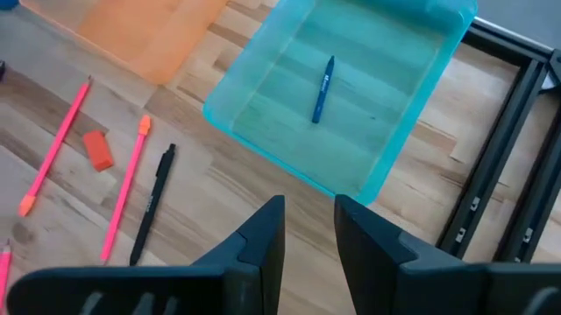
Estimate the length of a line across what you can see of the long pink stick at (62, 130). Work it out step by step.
Physical size: about 18.6 cm
Edge pixels: (21, 215), (89, 78)
Apparent size = sqrt((89 - 21)^2 + (215 - 78)^2) = 153 px
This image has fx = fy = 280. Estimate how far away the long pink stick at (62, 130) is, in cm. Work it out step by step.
Distance from the camera = focal length * physical size / apparent size = 280 * 18.6 / 153 = 34.0 cm
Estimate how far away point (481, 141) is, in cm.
32.3
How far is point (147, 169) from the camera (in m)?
0.339
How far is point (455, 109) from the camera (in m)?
0.334
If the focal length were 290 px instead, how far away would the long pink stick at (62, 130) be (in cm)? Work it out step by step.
Distance from the camera = focal length * physical size / apparent size = 290 * 18.6 / 153 = 35.3 cm
